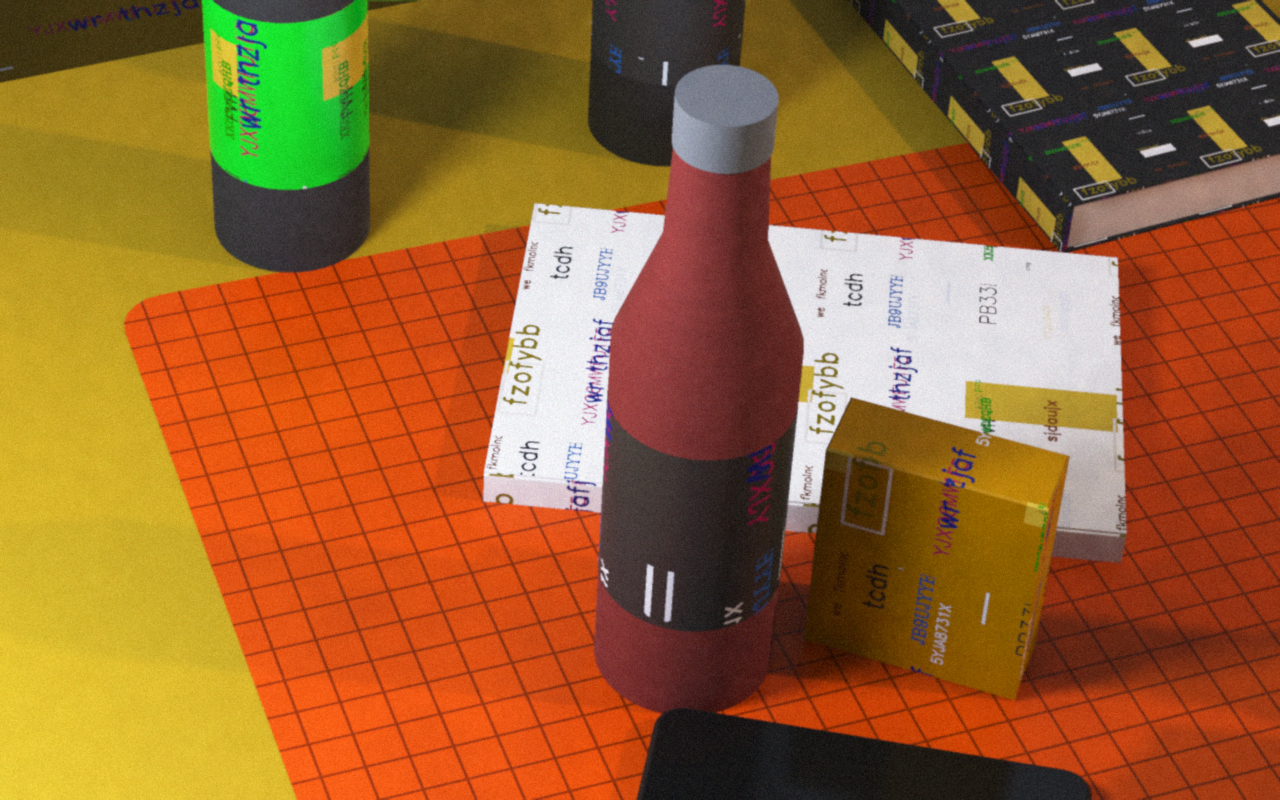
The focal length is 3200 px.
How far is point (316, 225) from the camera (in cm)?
120.6
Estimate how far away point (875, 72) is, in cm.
133.3
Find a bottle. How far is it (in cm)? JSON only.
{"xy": [701, 419], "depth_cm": 96.9}
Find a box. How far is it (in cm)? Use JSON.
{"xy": [933, 546], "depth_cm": 103.7}
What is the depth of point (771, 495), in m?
1.004
